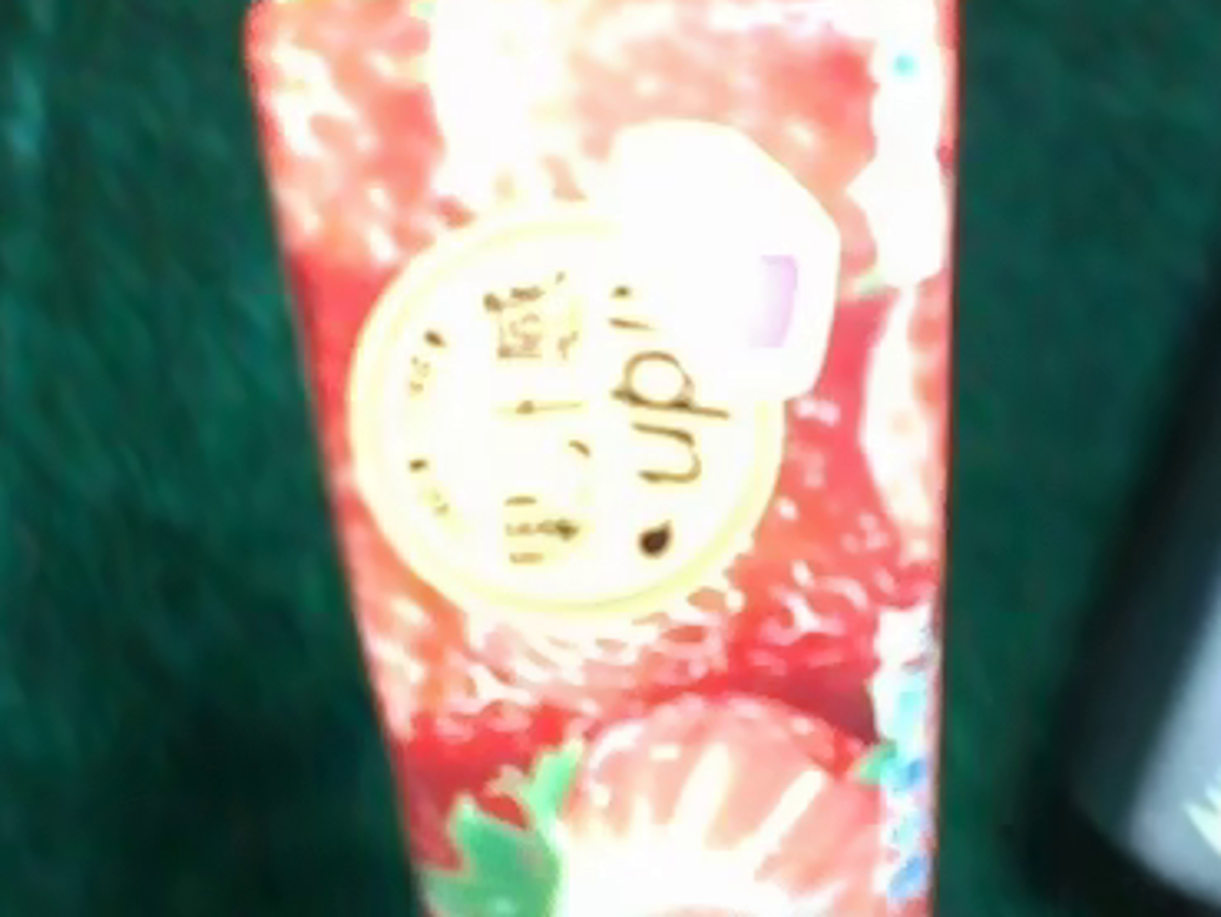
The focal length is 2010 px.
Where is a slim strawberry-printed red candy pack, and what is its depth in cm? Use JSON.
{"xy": [610, 180], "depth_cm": 7.2}
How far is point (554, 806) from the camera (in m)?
0.085
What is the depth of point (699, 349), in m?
0.075
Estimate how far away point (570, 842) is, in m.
0.086
